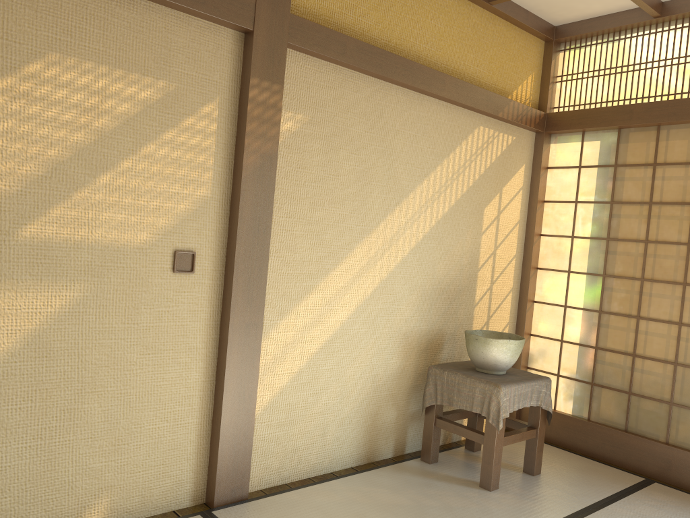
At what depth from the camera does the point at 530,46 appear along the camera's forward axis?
14.1 ft

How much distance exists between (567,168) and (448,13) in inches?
56.7

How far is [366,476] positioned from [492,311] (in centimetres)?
156

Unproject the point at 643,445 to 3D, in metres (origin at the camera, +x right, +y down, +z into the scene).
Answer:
(1.90, 1.19, 3.80)

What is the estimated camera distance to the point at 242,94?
9.12 ft

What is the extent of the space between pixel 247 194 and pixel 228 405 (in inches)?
39.1

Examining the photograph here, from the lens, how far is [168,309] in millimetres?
2659

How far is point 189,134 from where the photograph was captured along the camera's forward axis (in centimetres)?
265

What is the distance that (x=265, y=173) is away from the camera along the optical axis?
2.84m

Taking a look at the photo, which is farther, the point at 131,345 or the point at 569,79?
the point at 569,79

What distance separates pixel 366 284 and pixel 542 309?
1.68m

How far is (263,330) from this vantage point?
2.99 metres

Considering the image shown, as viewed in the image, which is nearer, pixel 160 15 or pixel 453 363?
pixel 160 15

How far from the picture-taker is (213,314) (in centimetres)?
281

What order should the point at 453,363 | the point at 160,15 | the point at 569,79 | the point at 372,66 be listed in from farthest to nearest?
the point at 569,79 > the point at 453,363 > the point at 372,66 > the point at 160,15

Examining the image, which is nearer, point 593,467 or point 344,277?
point 344,277

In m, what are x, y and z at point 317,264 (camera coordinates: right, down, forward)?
(-0.15, 0.03, 3.19)

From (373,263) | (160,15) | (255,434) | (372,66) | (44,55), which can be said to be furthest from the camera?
(373,263)

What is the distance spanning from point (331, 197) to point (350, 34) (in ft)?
2.88

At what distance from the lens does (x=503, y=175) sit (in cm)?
422

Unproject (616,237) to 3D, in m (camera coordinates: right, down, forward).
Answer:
(1.84, -0.15, 4.04)

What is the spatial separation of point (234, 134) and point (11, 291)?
1161 mm

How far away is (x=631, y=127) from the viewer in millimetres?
3989
